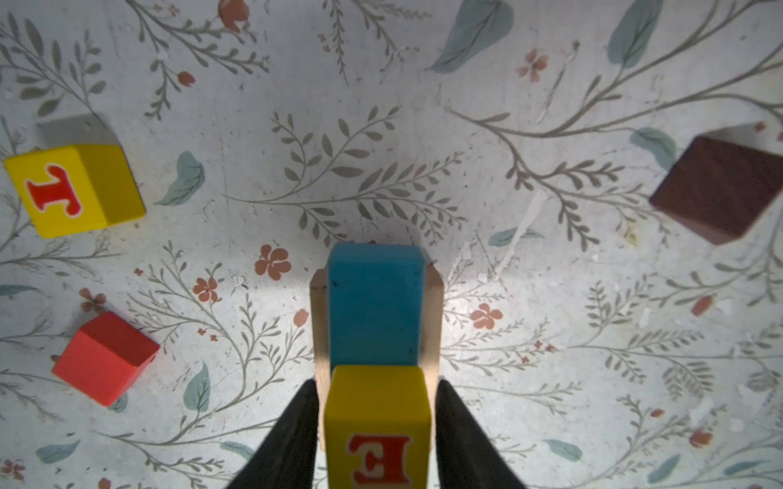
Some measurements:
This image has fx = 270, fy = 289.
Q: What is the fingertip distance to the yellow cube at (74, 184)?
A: 5.2 inches
